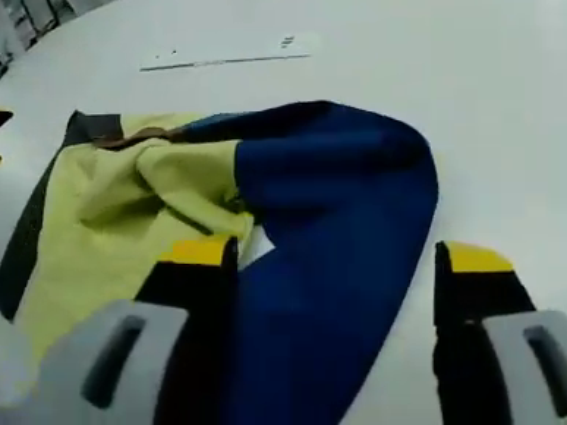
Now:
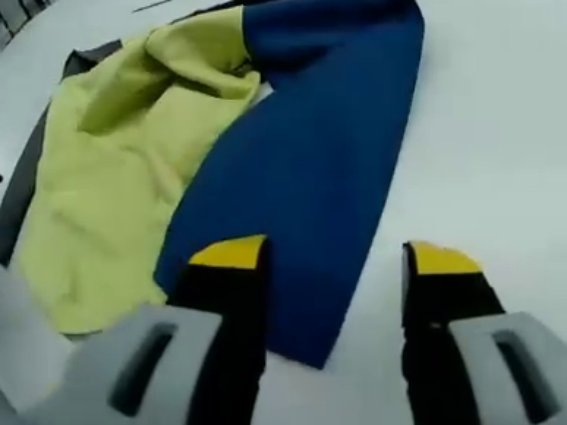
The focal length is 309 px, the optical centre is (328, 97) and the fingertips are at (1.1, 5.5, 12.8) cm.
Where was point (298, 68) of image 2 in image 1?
[296, 217]
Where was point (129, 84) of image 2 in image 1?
[122, 196]
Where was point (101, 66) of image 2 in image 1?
[97, 158]
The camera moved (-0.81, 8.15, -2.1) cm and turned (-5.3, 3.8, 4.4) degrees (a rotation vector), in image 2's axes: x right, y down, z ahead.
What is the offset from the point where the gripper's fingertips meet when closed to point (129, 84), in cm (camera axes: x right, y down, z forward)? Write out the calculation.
In image 1: (122, 196)
Lens distortion: too large to triangulate
Estimated depth ≈ 20.9 cm
Right of the camera ≈ -15.9 cm
Down from the camera ≈ -1.1 cm
Offset = (right, down, depth) − fingertips = (-15.9, -1.1, 20.9) − (1.1, 5.5, 12.8) = (-17.0, -6.6, 8.1) cm
Between the fingers? no
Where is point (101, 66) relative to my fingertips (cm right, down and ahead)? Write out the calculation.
In image 1: (97, 158)
Lens distortion: too large to triangulate
Estimated depth ≈ 21.4 cm
Right of the camera ≈ -19.7 cm
Down from the camera ≈ -2.7 cm
Offset = (right, down, depth) − fingertips = (-19.7, -2.7, 21.4) − (1.1, 5.5, 12.8) = (-20.8, -8.2, 8.6) cm
Between the fingers? no
